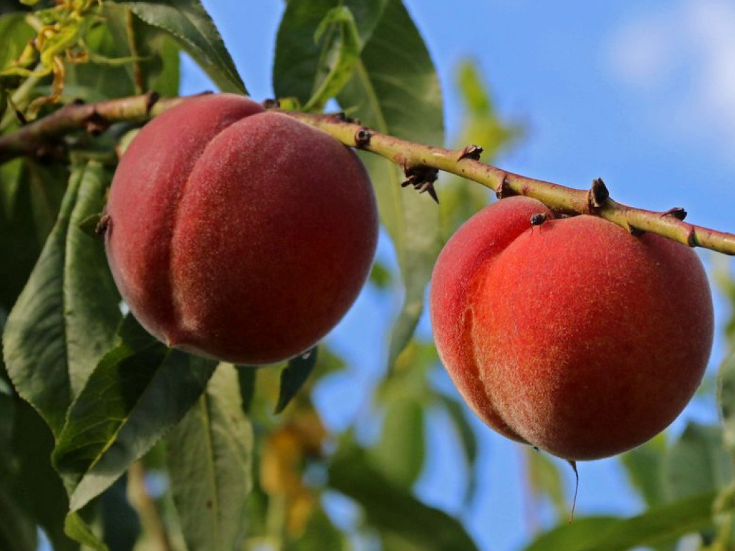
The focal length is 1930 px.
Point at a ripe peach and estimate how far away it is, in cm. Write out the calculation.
Location: (569, 327)
Endpoints: (433, 275), (699, 377)
Apparent size = sqrt((699 - 433)^2 + (377 - 275)^2) = 285 px
True size ≈ 7.6 cm
Distance = focal length * true size / apparent size = 1930 * 7.6 / 285 = 51.5 cm
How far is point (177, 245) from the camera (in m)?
0.554
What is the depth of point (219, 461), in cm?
66.3
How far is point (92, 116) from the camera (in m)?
0.633
